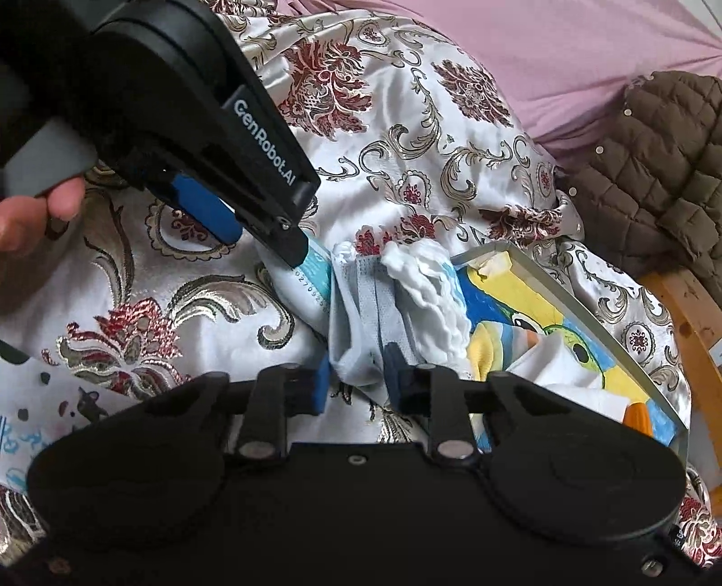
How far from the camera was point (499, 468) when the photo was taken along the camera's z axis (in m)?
0.049

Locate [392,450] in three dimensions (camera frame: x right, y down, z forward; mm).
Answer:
(5, 32, 60)

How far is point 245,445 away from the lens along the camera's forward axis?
2.28 inches

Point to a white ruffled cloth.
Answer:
(433, 289)

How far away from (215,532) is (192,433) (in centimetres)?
2.6

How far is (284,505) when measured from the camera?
43 millimetres

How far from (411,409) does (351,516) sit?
6.4cm

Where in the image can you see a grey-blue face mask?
[361, 325]

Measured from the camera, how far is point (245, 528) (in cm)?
3.7

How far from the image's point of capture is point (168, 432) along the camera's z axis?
55mm

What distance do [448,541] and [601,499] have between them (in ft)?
0.087

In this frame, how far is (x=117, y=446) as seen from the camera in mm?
46

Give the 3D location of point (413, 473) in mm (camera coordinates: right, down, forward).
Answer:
(8, 32, 52)

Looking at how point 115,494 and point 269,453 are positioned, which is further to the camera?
point 269,453

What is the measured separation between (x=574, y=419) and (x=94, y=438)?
10.1 centimetres

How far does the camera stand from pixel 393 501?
45 millimetres

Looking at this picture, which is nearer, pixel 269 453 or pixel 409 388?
pixel 269 453

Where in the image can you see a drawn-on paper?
(45, 406)

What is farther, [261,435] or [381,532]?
[261,435]

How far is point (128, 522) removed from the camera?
0.031 meters
